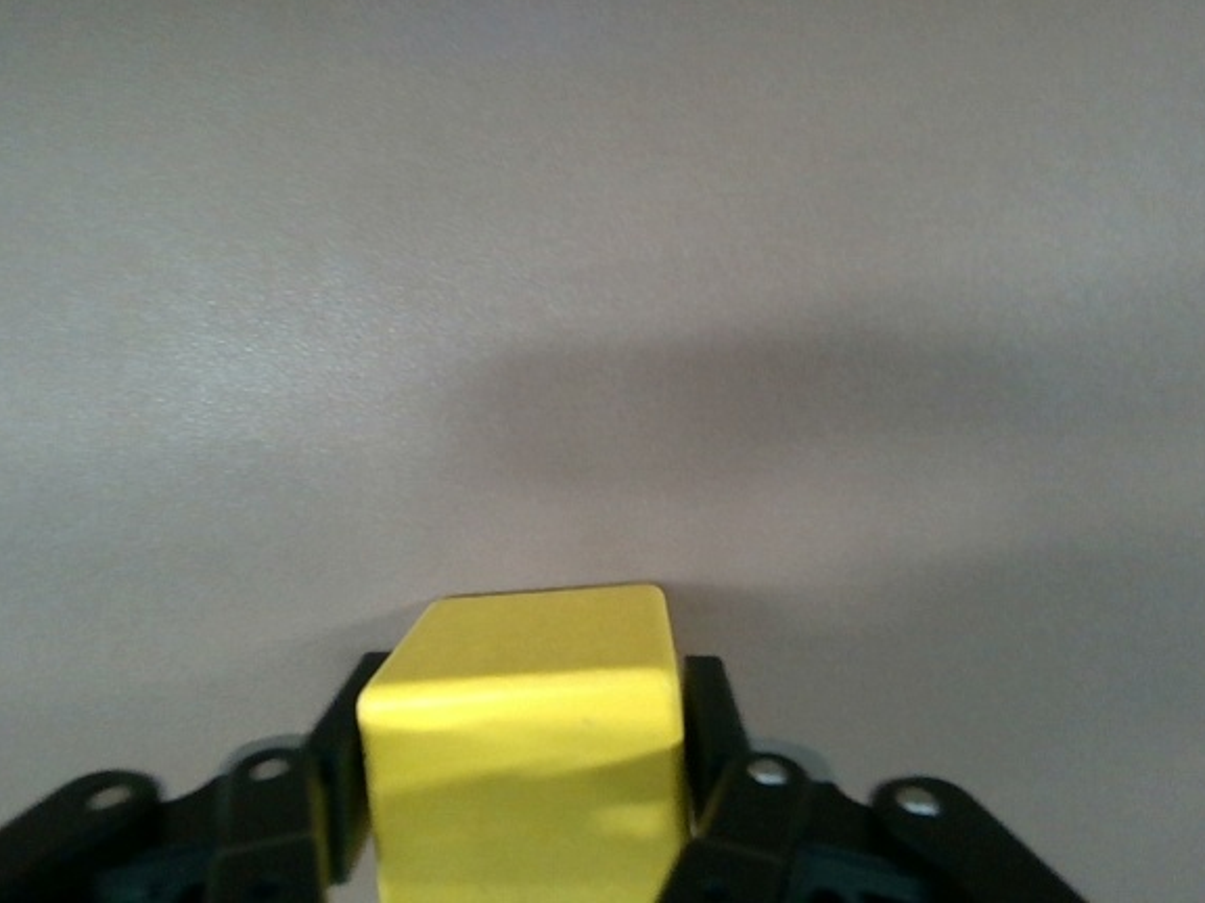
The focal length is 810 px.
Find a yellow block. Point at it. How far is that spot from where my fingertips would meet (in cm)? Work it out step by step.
Where the fingertips would meet: pixel (548, 699), depth ≈ 16.4 cm
Yellow block: pixel (524, 726), depth ≈ 12.0 cm
Ahead = object depth − fingertip depth = 12.0 − 16.4 = -4.4 cm
Right of the fingertips ≈ -0.1 cm
Down from the fingertips ≈ -1.2 cm
Straight-line distance = √(ahead² + right² + down²) = √((-4.4)² + (-0.1)² + (-1.2)²) = 4.6 cm
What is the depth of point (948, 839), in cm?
9.8
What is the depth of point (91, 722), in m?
0.17
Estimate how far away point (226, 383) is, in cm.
16.8
